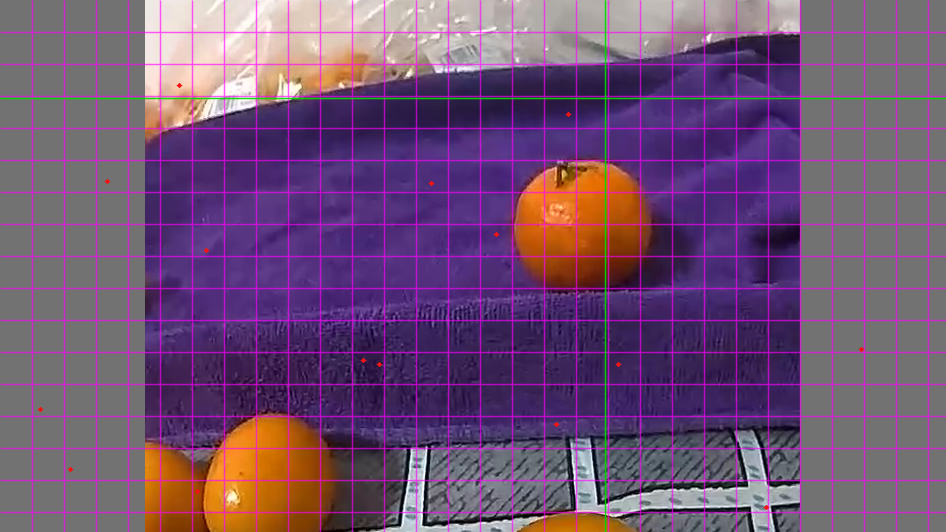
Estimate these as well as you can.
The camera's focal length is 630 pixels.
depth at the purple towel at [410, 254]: 233 mm.
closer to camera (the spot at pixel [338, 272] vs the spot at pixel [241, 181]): The spot at pixel [338, 272].
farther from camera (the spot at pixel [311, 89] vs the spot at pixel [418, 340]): The spot at pixel [311, 89].
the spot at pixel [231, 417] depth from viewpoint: 160 mm.
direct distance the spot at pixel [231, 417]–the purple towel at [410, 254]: 95 mm.
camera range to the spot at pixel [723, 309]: 137 mm.
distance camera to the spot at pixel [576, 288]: 190 mm.
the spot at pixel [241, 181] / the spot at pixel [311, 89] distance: 87 mm.
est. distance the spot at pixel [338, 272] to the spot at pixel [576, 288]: 91 mm.
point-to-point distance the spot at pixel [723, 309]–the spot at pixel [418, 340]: 71 mm.
